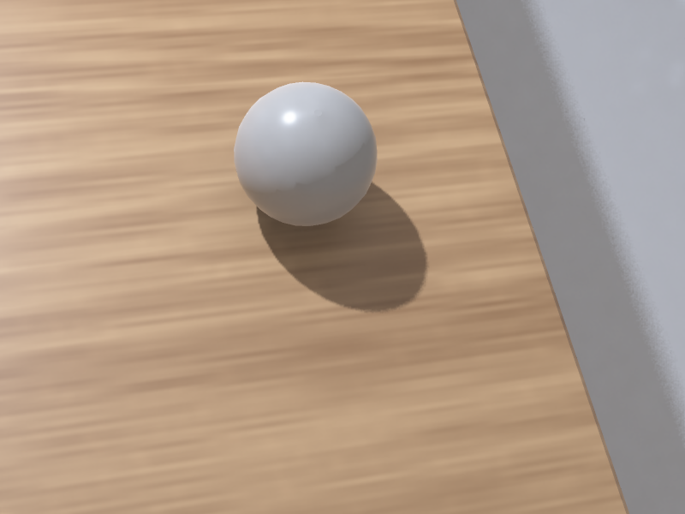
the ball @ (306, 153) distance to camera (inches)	15
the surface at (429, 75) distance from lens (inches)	18
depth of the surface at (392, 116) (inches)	17
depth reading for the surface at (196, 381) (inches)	15
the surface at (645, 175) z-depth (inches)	51
